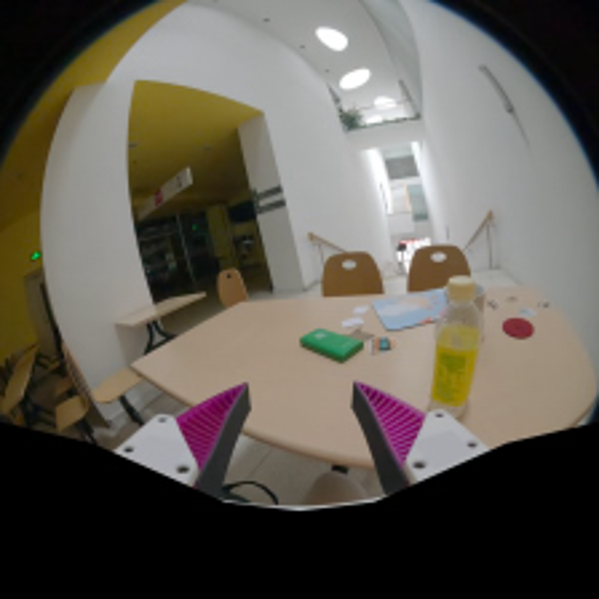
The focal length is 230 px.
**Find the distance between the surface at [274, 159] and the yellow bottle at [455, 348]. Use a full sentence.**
The estimated distance from the yellow bottle at [455, 348] to the surface at [274, 159] is 3.66 m.

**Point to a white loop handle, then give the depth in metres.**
No white loop handle in view, so I can't say.

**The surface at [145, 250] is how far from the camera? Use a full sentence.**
The depth of the surface at [145, 250] is 6.56 m.

